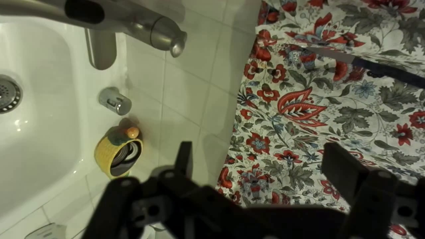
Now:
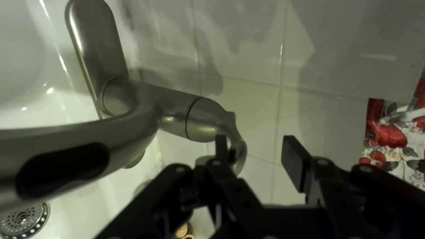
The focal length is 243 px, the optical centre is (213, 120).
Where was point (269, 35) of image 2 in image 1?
out of view
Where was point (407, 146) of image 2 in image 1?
[270, 60]
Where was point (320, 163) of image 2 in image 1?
on the gripper
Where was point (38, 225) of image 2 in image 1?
[10, 106]
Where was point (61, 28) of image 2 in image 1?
out of view
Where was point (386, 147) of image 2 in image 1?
[259, 59]
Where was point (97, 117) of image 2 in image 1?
hidden
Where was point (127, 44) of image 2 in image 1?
out of view
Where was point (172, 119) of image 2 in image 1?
[141, 27]
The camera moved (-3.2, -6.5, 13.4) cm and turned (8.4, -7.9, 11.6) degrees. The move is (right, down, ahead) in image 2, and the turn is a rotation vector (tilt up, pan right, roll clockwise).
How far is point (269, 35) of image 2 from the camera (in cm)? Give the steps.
Match in image 1: out of view, so can't triangulate
Depth by eye ≈ 25.2 cm
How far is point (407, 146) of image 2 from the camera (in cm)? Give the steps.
Match in image 1: (270, 60)
Lens distortion: small
With the camera's turn undone = (270, 60) rotated by (-8.4, 7.9, -11.6) degrees = (294, 81)
Disparity in x = 294 - 407 = -113 px
Pixels from centre = 294 - 213 = 81 px
Depth = (focal length × move right - pixels from centre × move ahead) / disparity = (243 × (-3.2) - 81 × 13.4) / (-113) = (-777.6 - 1085.4) / (-113) = -1863 / (-113) = 16.5 cm
